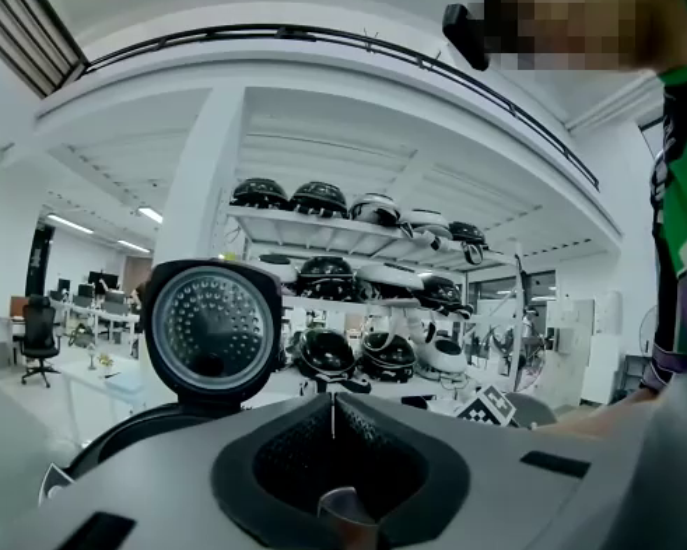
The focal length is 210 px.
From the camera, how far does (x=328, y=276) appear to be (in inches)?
40.61

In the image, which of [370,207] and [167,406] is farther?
[370,207]

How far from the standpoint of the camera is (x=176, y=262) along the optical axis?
0.32m

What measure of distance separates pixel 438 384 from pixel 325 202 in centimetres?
120.6

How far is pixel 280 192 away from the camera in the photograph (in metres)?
1.12

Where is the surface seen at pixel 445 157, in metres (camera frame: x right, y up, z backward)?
(0.873, 1.011, -1.631)

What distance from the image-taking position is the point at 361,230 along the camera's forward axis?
1.11 m

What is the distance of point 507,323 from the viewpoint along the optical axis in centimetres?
130.8

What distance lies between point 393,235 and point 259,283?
0.92 m

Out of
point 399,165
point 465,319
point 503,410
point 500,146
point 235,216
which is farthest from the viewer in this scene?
point 399,165

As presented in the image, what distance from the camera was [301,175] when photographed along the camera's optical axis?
240.1 centimetres

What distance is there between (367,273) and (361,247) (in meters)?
0.38

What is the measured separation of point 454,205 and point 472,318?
209.0 centimetres

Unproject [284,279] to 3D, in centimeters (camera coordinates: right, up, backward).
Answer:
(-29.6, -1.9, -104.2)

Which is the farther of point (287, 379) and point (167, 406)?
point (287, 379)

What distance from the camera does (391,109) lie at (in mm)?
1177

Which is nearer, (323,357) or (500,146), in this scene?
(323,357)

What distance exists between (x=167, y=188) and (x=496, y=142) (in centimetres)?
393.5

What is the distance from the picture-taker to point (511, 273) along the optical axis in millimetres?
4645

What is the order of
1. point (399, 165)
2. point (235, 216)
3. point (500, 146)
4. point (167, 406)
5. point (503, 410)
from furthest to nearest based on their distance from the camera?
1. point (399, 165)
2. point (500, 146)
3. point (235, 216)
4. point (167, 406)
5. point (503, 410)

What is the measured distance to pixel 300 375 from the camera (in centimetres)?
107.6

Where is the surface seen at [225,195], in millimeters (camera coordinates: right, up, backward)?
(-604, 427, -989)

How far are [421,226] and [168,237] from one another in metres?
1.30
